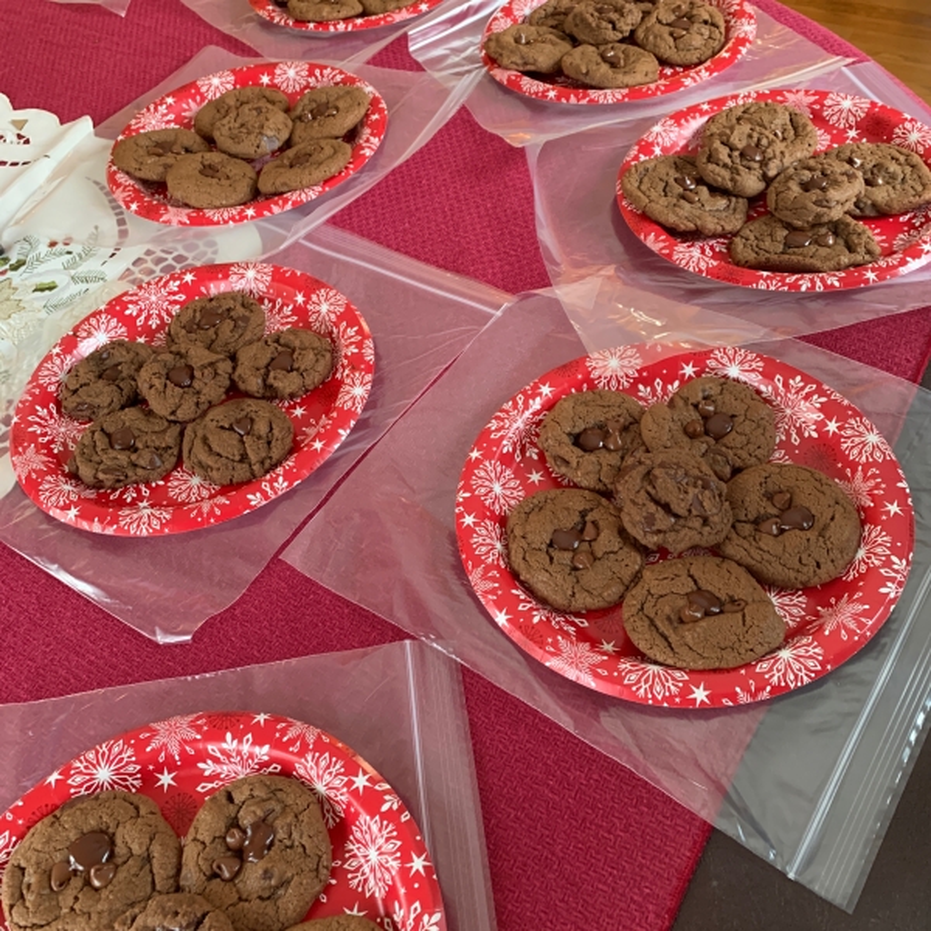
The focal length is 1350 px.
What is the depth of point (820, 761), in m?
0.586
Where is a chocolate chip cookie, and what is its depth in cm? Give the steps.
Pixel: (702, 615)
Opposite edges: (624, 604), (784, 626)
Apparent size = sqrt((784 - 624)**2 + (626 - 604)**2) = 162 px
Actual size ~ 7.3 cm
Distance = focal length * actual size / apparent size = 1350 * 7.3 / 162 = 60.8 cm
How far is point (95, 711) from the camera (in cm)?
63.8
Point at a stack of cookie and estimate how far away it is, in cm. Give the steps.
Pixel: (678, 514)
Opposite edges: (526, 498), (852, 557)
Apparent size = sqrt((852 - 526)**2 + (557 - 498)**2) = 331 px
Actual size ~ 15.7 cm
Distance = focal length * actual size / apparent size = 1350 * 15.7 / 331 = 64.0 cm
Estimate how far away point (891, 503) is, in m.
0.642
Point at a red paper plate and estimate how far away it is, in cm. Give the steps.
Pixel: (602, 632)
Opposite edges: (456, 520), (913, 539)
Apparent size = sqrt((913 - 456)**2 + (539 - 520)**2) = 457 px
Actual size ~ 21.8 cm
Distance = focal length * actual size / apparent size = 1350 * 21.8 / 457 = 64.4 cm
